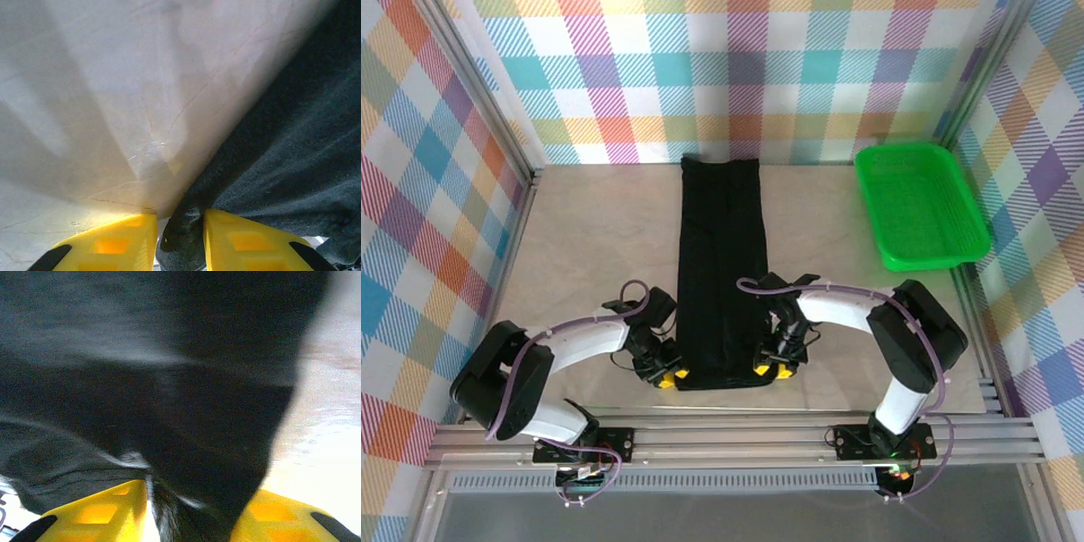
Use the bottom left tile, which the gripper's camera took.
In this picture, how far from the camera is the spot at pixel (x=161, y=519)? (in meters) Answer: About 0.092 meters.
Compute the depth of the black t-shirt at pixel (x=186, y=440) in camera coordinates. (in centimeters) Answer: That's 7.5 centimeters.
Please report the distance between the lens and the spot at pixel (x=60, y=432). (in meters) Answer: I'd say 0.084 meters.
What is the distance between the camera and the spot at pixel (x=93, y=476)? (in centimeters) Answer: 10.2 centimeters or so.
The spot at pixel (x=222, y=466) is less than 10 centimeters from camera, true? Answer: yep
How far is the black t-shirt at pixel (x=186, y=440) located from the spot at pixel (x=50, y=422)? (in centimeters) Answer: 5.0 centimeters
